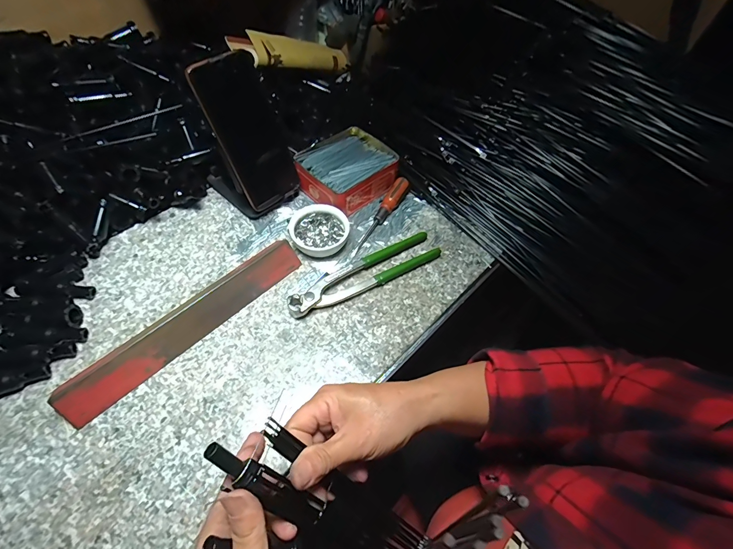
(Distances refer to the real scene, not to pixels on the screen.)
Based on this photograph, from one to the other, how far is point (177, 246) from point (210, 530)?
1.065ft

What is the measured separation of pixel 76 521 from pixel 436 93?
63.5 centimetres

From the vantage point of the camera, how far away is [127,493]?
0.952 ft

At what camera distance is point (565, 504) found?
0.754 feet

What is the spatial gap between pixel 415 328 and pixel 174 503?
0.881 ft

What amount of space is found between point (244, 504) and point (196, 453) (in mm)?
127

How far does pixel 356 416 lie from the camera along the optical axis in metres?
0.269

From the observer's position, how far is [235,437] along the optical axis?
0.320m

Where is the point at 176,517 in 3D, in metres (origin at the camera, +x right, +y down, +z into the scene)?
(-0.153, 0.195, 0.284)

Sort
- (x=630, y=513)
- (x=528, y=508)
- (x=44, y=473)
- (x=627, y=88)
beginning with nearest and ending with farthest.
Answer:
(x=630, y=513) → (x=528, y=508) → (x=44, y=473) → (x=627, y=88)

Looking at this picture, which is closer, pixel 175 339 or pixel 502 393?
pixel 502 393

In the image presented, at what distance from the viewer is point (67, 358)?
1.143 ft

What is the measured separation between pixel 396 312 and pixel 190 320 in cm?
22.0

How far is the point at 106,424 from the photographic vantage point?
0.318 meters

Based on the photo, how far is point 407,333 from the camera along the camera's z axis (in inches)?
15.40

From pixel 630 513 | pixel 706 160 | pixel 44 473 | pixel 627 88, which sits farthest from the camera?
pixel 627 88

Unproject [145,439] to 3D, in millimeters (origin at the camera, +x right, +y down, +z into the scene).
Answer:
(-196, 147, 314)

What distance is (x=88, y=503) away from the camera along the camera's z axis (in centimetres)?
28.5

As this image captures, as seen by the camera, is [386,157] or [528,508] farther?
[386,157]

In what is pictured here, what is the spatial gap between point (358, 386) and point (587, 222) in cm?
37.2

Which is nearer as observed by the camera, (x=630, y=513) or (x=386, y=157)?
(x=630, y=513)

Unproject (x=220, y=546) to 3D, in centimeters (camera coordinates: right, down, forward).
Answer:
(-8.7, 16.2, 21.0)

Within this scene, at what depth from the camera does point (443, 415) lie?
11.20 inches
